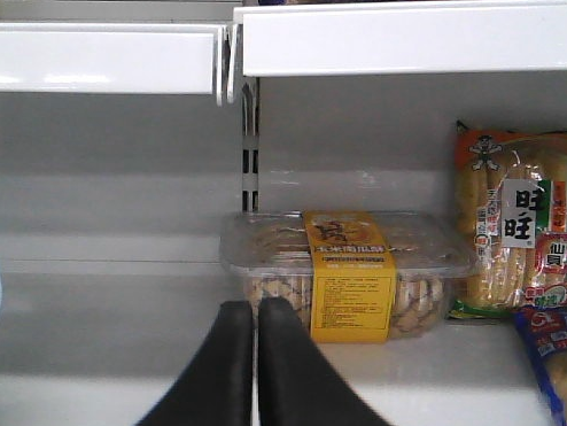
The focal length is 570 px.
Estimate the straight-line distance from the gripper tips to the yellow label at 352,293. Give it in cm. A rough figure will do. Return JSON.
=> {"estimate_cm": 41}
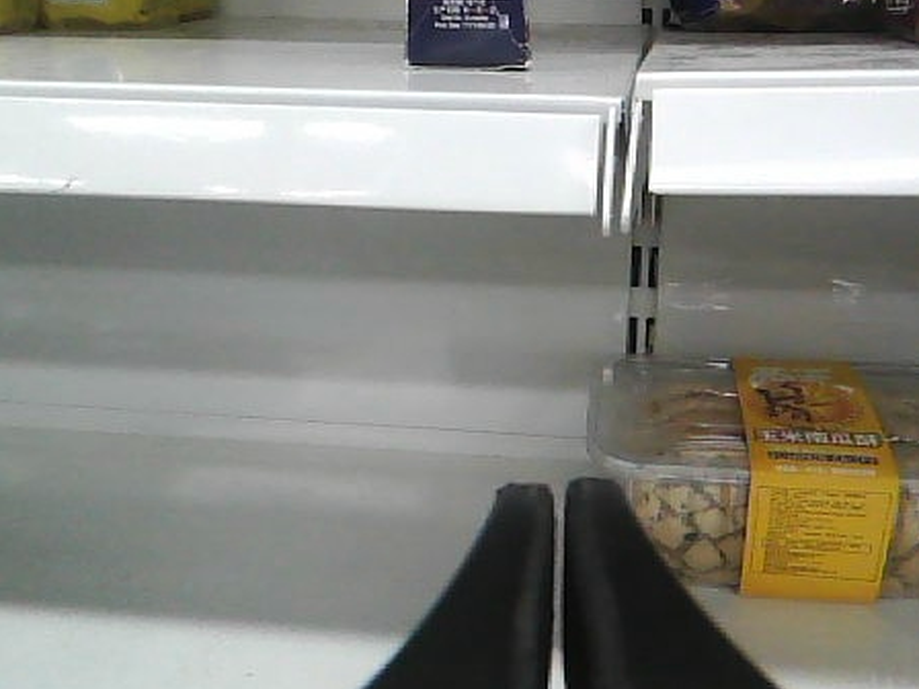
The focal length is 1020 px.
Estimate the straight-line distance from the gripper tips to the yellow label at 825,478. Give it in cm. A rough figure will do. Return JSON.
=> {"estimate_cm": 42}
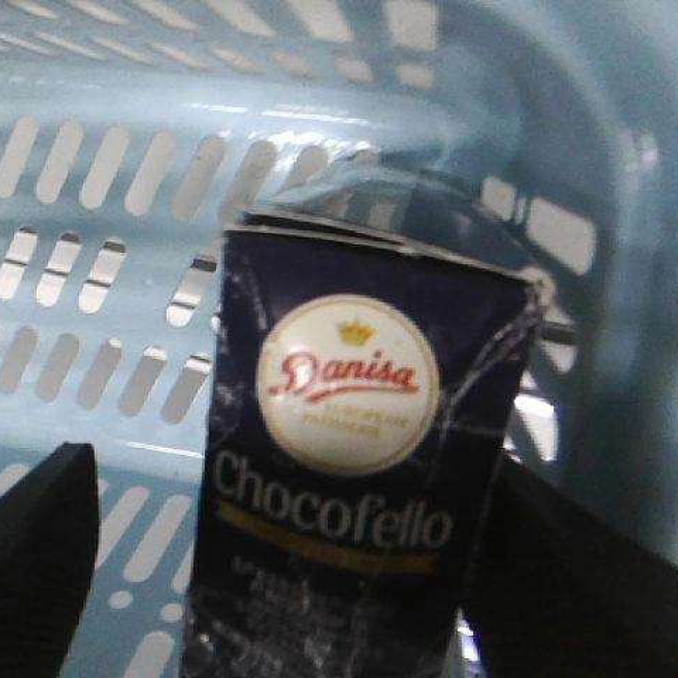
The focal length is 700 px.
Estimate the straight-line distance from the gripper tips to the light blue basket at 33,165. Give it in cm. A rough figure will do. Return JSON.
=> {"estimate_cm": 18}
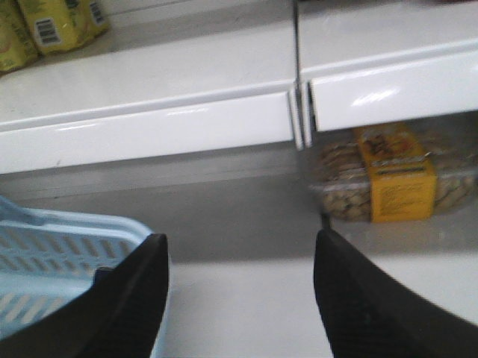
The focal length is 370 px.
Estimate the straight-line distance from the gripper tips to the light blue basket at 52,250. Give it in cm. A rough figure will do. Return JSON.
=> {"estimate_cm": 31}
